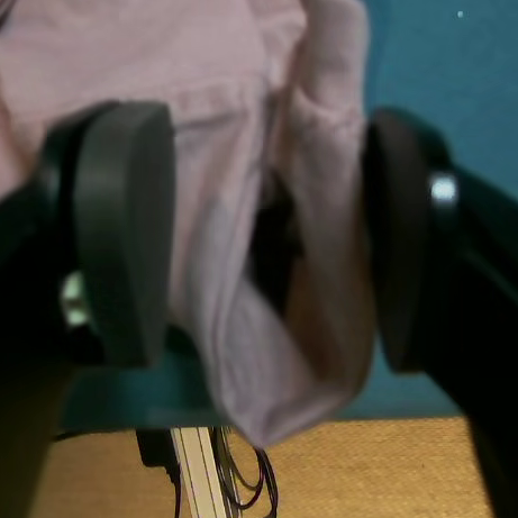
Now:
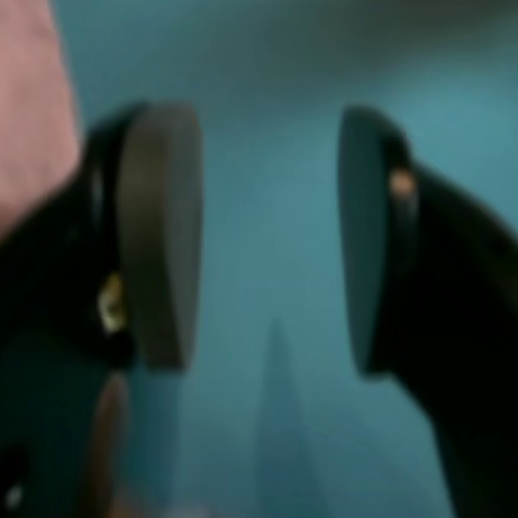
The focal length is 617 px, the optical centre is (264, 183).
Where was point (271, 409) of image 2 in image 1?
out of view
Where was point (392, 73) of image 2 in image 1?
out of view
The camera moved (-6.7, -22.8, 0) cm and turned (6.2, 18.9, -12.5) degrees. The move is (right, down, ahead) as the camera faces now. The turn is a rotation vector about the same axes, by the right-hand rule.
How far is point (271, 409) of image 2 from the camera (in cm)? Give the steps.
In image 1: out of view, so can't triangulate
Depth by eye ≈ 17.3 cm
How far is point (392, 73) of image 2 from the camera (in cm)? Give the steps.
In image 1: out of view, so can't triangulate
Depth by eye ≈ 18.4 cm
